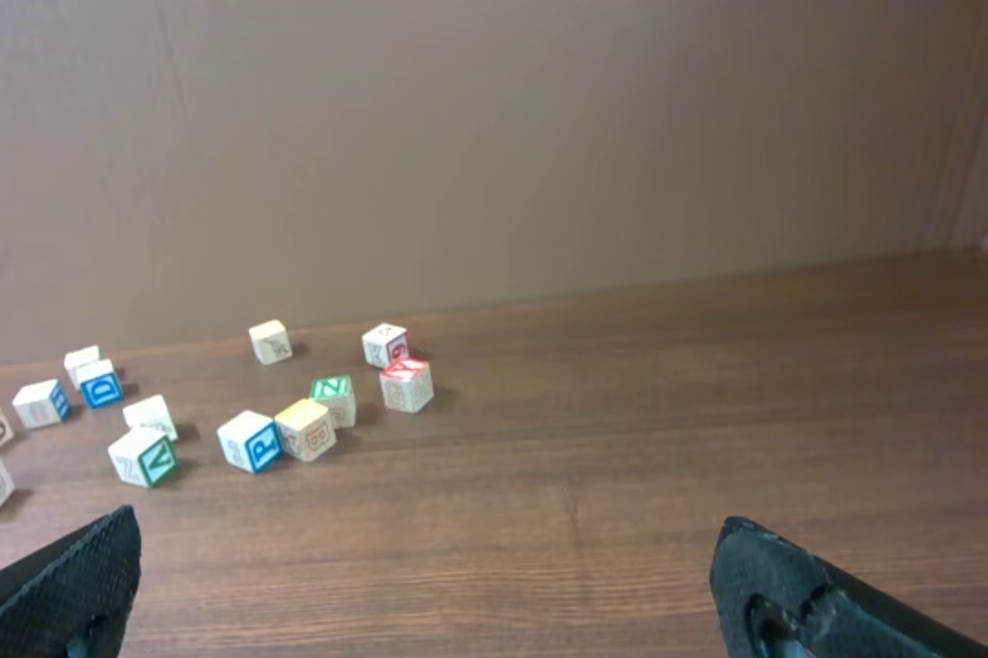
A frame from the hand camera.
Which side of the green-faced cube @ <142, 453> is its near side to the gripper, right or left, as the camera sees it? right
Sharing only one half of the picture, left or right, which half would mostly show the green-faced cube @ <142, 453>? left
